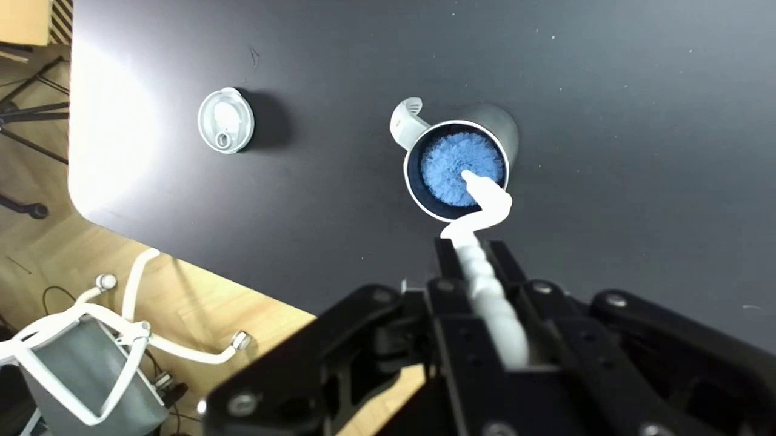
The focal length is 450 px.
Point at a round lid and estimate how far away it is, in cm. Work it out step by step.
Pixel: (225, 118)
Edge pixels: (208, 95), (243, 146)
Apparent span = √((243 − 208)² + (146 − 95)²) = 62 px
Actual span ≈ 9.0 cm
Distance from the camera = focal length × actual span ÷ apparent span = 450 × 9.0 ÷ 62 = 65.3 cm
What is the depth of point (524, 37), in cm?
53.0
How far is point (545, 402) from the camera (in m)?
0.09
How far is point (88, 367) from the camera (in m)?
1.30
